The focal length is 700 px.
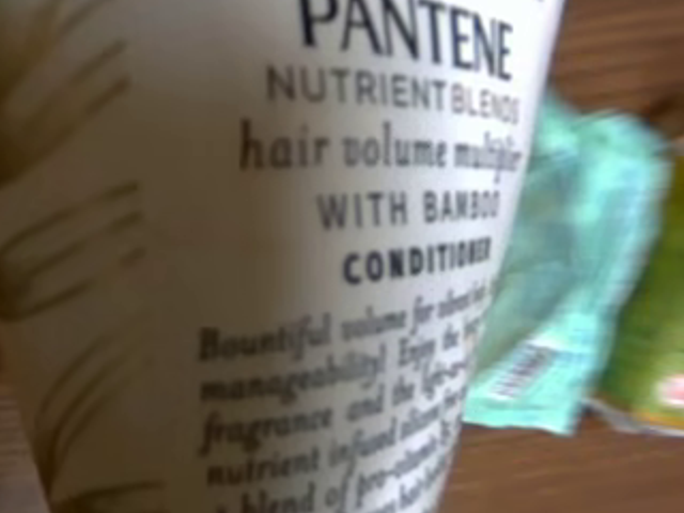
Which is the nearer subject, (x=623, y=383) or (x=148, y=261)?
(x=148, y=261)

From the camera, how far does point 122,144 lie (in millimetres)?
47

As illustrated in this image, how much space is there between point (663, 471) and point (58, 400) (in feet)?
1.166

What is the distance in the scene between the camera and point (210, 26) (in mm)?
47

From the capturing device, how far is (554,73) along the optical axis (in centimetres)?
29.6

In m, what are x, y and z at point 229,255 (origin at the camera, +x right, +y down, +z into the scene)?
(-0.008, 0.000, 0.049)

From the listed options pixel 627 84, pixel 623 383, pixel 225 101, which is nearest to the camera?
pixel 225 101

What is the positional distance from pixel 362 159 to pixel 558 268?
0.749 ft

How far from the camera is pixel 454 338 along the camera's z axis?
63 millimetres

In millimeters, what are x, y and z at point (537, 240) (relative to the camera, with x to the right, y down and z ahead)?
(70, -5, 266)

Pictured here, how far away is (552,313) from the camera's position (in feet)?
0.865

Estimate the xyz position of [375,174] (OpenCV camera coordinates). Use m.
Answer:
(0.002, -0.006, 0.053)

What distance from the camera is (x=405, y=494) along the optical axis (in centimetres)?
6.1

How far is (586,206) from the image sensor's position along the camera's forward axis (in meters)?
0.265

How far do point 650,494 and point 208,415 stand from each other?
349mm

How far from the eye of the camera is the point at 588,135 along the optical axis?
25.5 centimetres

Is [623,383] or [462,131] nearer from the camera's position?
[462,131]

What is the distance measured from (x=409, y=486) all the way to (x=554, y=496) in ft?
0.942

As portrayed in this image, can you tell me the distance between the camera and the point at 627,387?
0.290 metres

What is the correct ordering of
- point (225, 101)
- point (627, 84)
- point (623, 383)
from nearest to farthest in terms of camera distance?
point (225, 101), point (623, 383), point (627, 84)

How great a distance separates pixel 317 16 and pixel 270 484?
3.5 centimetres

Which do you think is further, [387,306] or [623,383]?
[623,383]

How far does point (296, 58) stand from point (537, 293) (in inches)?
9.02
